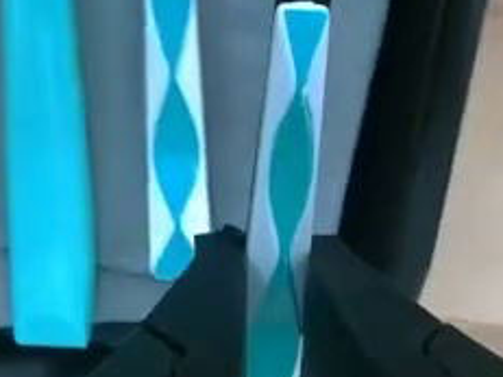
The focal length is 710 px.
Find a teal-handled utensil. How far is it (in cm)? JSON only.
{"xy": [53, 258], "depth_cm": 15.8}
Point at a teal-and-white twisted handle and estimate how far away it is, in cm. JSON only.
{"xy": [290, 142], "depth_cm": 9.4}
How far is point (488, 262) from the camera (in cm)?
18.3
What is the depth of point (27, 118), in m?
0.148
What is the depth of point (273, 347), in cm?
9.7
